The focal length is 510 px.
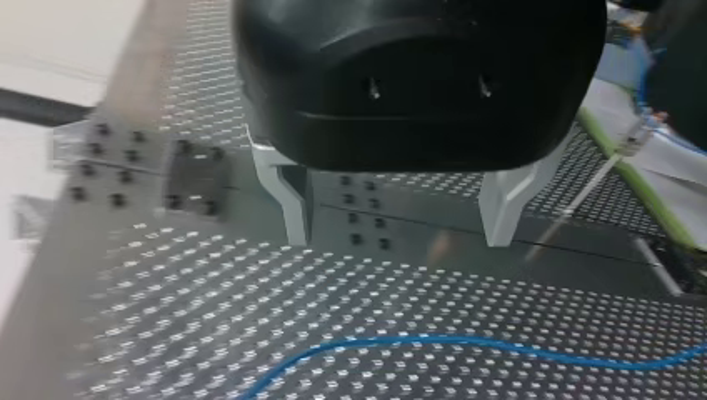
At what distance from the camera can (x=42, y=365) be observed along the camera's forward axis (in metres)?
0.306

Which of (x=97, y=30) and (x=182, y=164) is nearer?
(x=182, y=164)

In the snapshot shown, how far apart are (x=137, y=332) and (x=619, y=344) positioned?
1.511 ft

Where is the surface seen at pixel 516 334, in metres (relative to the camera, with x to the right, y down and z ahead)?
(0.148, 0.112, 0.480)

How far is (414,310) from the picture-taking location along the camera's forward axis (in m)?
0.454

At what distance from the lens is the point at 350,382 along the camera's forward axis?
1.234 feet

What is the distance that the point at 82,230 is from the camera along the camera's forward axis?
0.387 m

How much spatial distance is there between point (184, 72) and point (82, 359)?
0.381m

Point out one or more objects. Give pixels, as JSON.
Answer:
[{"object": "blue cable", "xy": [466, 342]}]

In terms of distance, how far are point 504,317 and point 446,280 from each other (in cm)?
6.5

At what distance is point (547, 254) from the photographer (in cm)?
60.2

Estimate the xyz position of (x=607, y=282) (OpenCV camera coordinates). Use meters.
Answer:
(0.295, 0.079, 0.604)

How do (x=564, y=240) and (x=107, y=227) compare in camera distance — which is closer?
(x=107, y=227)

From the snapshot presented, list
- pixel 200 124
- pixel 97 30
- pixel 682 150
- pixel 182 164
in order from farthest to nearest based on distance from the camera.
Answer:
pixel 682 150
pixel 97 30
pixel 200 124
pixel 182 164

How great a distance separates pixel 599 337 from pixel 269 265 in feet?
1.138

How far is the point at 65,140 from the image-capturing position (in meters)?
0.475

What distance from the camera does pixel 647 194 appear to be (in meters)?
0.842

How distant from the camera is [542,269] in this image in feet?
1.891
